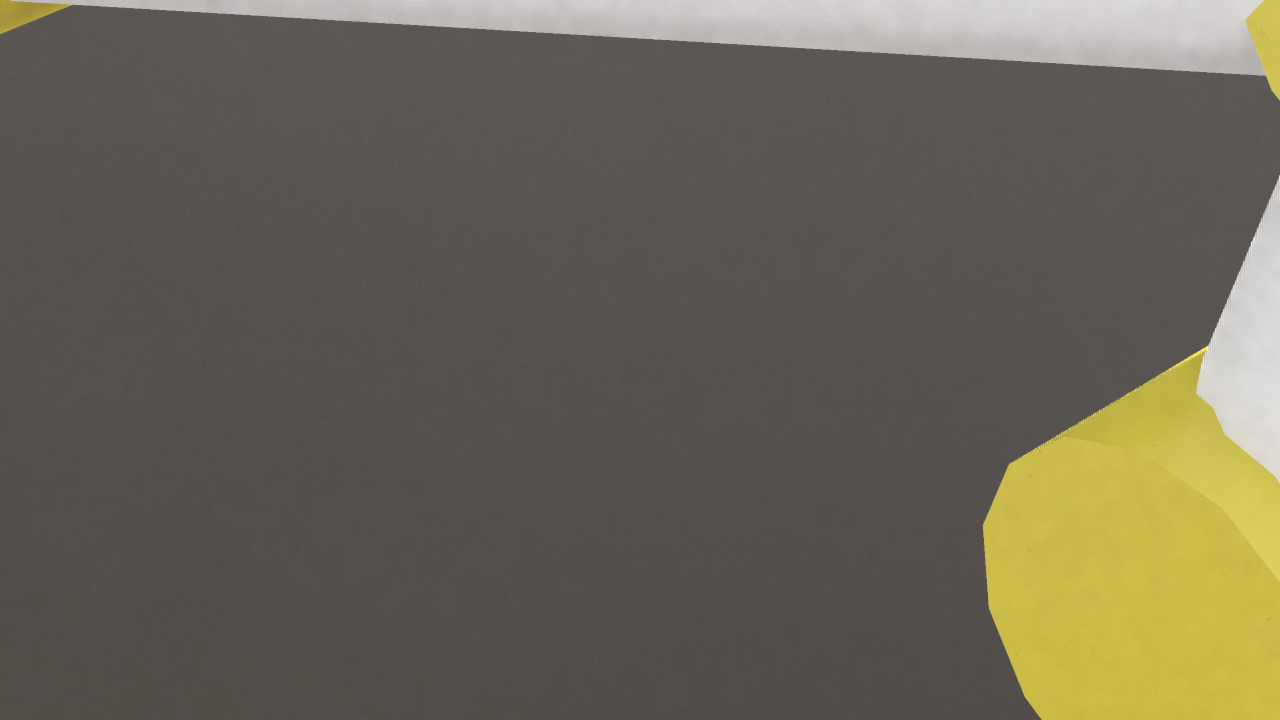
From where the picture was taken, the spot at column 842, row 263 is about 849 mm away.
The distance from the spot at column 978, row 444 to the spot at column 842, row 263 is 65 mm.
Of the spot at column 1085, row 637 and the spot at column 1024, row 706, nearest the camera position is the spot at column 1085, row 637.
The actual distance between the spot at column 1085, row 637 and the spot at column 1024, row 706 is close to 477 mm.
Going straight from the spot at column 1026, row 685 to the spot at column 1156, row 154 covers 350 mm.
The distance between the lens and the spot at column 607, row 554 is 936 mm.
Measured from the camera, the spot at column 1026, row 685 is 474 mm away.
The range from the camera to the spot at column 1156, row 154 is 803 mm.
